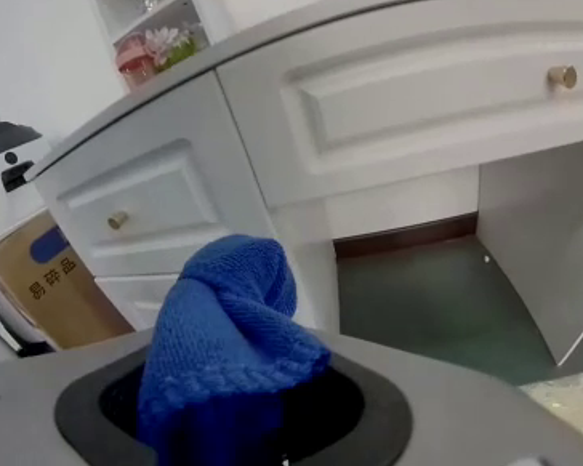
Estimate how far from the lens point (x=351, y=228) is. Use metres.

0.949 metres.

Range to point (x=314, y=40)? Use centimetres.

15.1 centimetres.

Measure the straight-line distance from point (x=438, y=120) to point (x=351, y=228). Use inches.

30.7 inches.

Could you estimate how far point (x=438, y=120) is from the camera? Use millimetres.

180 millimetres.

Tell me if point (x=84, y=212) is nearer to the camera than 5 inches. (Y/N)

N.

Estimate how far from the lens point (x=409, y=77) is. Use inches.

6.4 inches.

